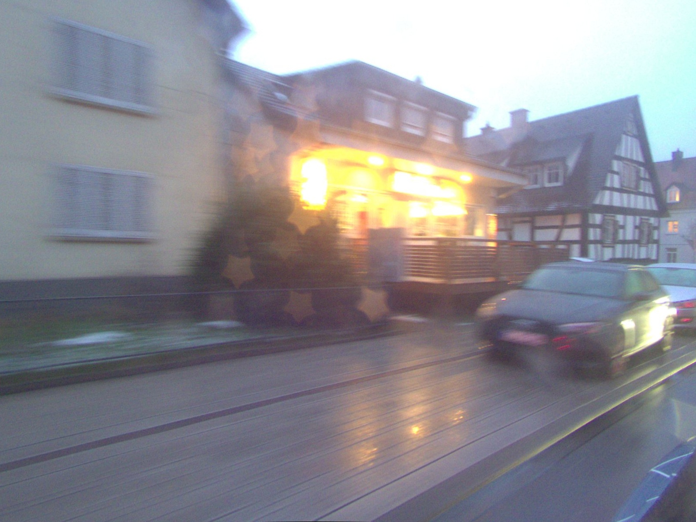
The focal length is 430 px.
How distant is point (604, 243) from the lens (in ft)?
65.1

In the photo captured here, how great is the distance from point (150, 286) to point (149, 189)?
1.86m

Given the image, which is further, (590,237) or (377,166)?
(590,237)

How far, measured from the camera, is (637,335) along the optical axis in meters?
6.08

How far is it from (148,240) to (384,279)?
4.72 meters

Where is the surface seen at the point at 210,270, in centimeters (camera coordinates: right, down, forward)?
(-238, 16, 731)

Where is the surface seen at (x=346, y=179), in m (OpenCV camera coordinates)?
(-0.04, -2.11, 11.59)

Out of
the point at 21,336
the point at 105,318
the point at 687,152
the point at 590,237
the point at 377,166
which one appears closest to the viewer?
the point at 21,336

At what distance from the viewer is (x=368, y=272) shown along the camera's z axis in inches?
345

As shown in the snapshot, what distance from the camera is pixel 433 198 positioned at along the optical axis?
14.1 metres

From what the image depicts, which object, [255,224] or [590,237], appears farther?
[590,237]

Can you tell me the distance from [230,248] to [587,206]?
16.3m

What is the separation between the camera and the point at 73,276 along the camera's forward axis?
24.5 ft

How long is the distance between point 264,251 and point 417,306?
543 cm

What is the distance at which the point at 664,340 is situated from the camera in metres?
7.44

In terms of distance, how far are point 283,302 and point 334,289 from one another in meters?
0.89

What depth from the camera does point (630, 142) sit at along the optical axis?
69.0ft

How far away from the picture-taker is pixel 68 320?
6760mm

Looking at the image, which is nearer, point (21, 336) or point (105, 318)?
point (21, 336)

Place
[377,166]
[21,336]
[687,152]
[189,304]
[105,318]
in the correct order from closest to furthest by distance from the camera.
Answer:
[21,336] < [105,318] < [189,304] < [377,166] < [687,152]

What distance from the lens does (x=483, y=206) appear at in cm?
1600

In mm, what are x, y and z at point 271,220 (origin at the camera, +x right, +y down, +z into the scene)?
(-1354, -679, 7491)

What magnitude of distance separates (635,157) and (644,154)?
3.78ft
